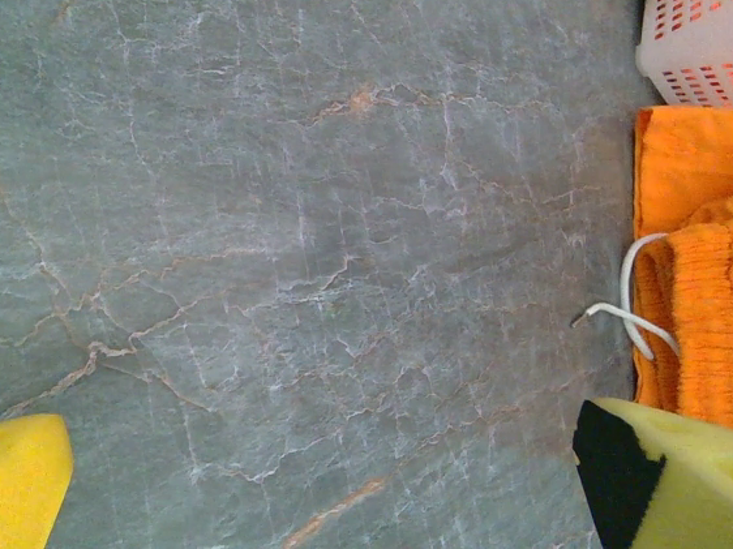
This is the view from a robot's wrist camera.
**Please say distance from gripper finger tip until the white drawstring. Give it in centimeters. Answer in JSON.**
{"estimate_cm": 37}

